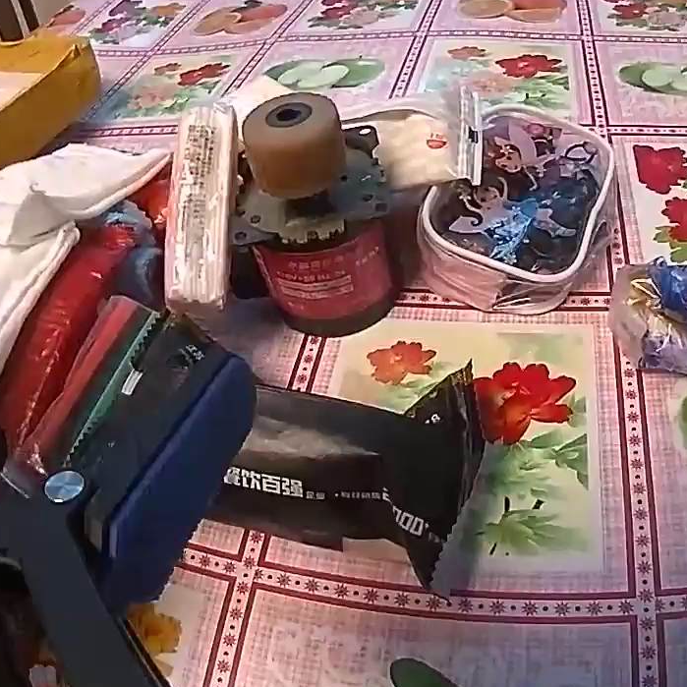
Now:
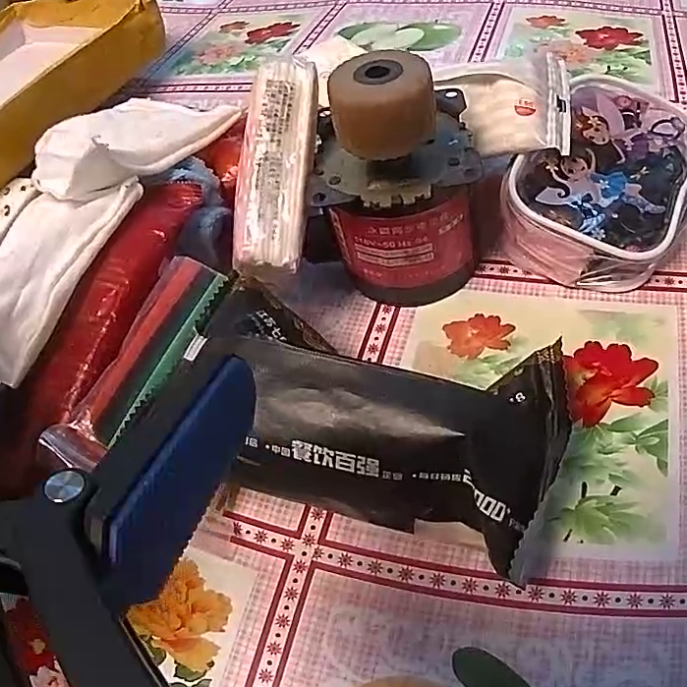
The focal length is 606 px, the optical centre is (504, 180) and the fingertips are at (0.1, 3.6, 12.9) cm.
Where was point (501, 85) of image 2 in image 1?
[414, 120]
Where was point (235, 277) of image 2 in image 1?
[167, 314]
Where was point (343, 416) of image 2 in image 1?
[268, 441]
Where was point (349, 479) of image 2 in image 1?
[280, 501]
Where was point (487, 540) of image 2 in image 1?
[410, 554]
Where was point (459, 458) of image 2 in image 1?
[376, 477]
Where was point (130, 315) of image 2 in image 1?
[71, 354]
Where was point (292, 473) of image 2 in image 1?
[230, 498]
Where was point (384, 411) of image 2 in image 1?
[309, 435]
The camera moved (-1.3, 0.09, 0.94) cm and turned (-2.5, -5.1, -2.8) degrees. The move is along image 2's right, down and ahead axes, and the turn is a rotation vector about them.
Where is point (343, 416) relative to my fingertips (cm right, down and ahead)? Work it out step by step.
Same point in image 1: (268, 441)
Lens distortion: too large to triangulate
Depth by eye ≈ 14.5 cm
Right of the camera ≈ -4.2 cm
Down from the camera ≈ 6.1 cm
From the fingertips = (right, down, depth) - fingertips = (-4.2, 6.1, 14.5) - (0.1, 3.6, 12.9) = (-4.3, 2.5, 1.6) cm
If I closed now, would that point be between the fingertips? no
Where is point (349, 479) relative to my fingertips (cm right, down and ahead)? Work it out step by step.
Same point in image 1: (280, 501)
Lens distortion: too large to triangulate
Depth by eye ≈ 14.1 cm
Right of the camera ≈ -4.0 cm
Down from the camera ≈ 7.8 cm
From the fingertips = (right, down, depth) - fingertips = (-4.0, 7.8, 14.1) - (0.1, 3.6, 12.9) = (-4.1, 4.2, 1.2) cm
If I closed now, would that point be between the fingertips? no
